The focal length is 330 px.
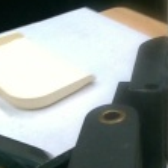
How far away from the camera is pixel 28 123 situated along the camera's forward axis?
1.303ft

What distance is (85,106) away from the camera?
413 millimetres

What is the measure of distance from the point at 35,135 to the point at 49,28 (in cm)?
26.6

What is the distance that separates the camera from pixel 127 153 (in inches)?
2.46

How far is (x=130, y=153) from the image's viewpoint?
6.2 cm

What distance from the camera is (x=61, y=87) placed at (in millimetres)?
416

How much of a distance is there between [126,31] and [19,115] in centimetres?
25.8

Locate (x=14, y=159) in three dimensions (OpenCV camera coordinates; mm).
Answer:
(-21, 24, 120)

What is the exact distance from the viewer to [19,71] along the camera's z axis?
482 millimetres

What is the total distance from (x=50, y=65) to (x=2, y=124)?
12.4 cm

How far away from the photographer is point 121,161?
0.06m

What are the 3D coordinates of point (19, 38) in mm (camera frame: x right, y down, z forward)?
(-97, -72, 560)

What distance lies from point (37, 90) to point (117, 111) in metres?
0.38

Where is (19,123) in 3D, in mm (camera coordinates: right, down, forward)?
(-67, 42, 398)

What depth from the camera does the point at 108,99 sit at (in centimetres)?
42.3

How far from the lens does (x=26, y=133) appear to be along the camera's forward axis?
1.253 feet
